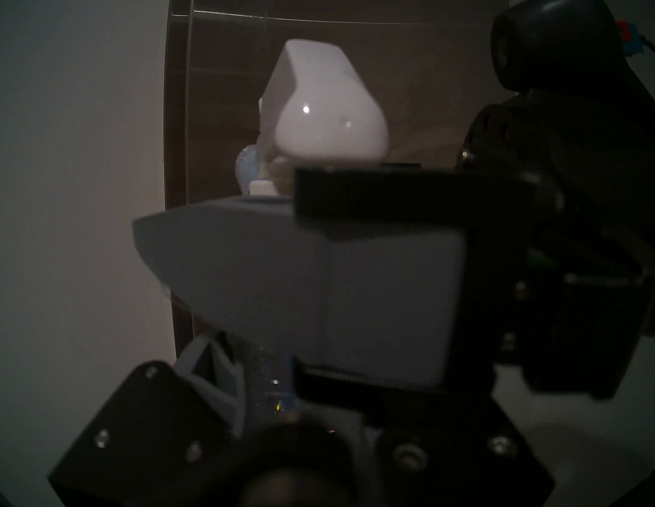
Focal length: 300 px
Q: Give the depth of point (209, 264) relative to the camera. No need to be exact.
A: Point (209, 264) sits about 6 cm away.
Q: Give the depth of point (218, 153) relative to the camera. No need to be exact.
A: Point (218, 153) sits about 18 cm away.
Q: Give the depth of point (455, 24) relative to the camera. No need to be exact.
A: Point (455, 24) sits about 23 cm away.
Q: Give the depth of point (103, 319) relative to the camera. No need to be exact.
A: Point (103, 319) sits about 22 cm away.
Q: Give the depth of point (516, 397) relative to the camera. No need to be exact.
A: Point (516, 397) sits about 44 cm away.
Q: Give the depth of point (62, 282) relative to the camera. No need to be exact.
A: Point (62, 282) sits about 20 cm away.
